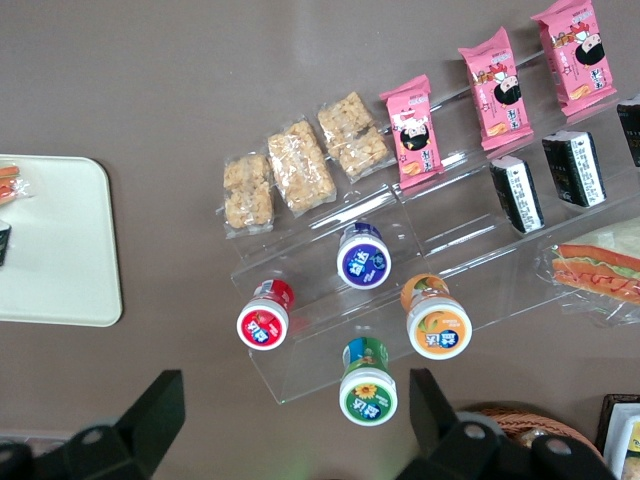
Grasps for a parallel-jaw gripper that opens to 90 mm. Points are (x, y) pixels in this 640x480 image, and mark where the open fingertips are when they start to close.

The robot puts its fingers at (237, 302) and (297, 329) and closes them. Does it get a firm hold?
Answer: Yes

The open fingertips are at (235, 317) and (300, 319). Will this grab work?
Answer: Yes

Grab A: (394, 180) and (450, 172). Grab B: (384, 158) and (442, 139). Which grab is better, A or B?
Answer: B

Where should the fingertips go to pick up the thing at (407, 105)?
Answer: [[384, 145], [437, 130]]

